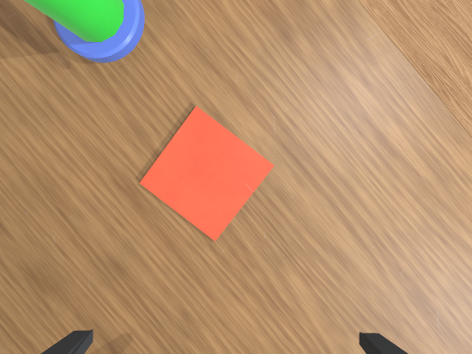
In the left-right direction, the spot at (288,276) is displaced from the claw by 2.7 inches right.
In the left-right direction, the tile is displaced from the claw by 0.8 inches left.
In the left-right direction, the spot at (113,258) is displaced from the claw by 4.9 inches left.
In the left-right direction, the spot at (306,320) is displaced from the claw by 3.5 inches right.
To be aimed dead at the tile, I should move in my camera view up.
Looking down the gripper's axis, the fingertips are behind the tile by 8.0 inches.
